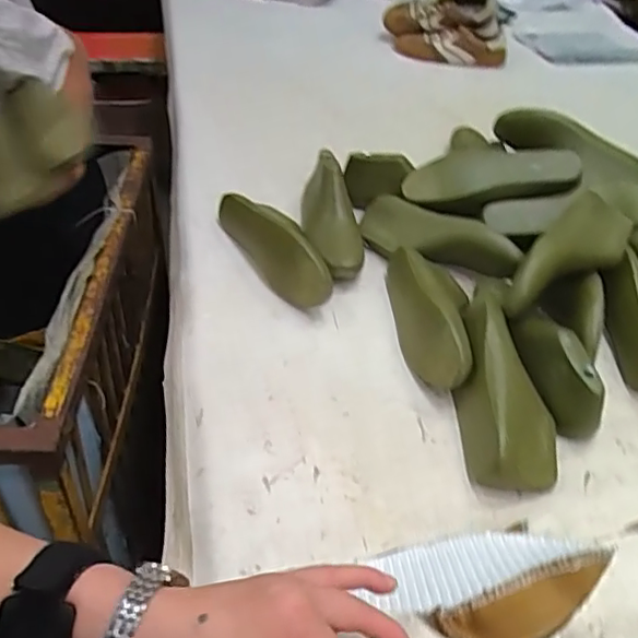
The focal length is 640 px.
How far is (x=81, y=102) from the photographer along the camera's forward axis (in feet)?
2.77

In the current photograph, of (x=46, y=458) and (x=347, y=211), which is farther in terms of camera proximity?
(x=347, y=211)

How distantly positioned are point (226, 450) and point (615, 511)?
39.4cm

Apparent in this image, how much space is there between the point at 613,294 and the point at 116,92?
159.9cm

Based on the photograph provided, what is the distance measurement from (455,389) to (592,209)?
32.9 centimetres

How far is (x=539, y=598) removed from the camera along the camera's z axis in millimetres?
366

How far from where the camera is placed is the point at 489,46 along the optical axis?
1527 millimetres

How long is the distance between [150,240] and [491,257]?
2.052 ft

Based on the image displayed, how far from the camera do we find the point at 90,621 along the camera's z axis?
0.974ft

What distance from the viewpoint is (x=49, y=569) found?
1.002 feet

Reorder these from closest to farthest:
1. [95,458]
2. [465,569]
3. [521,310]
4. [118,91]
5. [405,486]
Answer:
[465,569], [405,486], [521,310], [95,458], [118,91]

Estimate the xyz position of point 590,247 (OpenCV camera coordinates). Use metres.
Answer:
(0.350, -0.092, 0.820)

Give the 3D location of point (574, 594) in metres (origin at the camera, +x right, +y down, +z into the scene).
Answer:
(0.148, 0.160, 0.370)

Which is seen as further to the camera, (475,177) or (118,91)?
(118,91)

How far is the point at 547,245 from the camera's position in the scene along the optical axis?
2.613ft

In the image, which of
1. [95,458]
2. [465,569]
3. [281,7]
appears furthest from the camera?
[281,7]

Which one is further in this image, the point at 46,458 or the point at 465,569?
the point at 46,458

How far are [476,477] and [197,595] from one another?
1.289 feet

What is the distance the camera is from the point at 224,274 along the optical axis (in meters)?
0.85

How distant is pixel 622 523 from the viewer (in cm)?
62.8

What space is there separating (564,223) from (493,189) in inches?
4.80

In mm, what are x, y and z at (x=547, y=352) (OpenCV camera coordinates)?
(255, 37, 710)

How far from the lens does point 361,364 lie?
0.76 metres
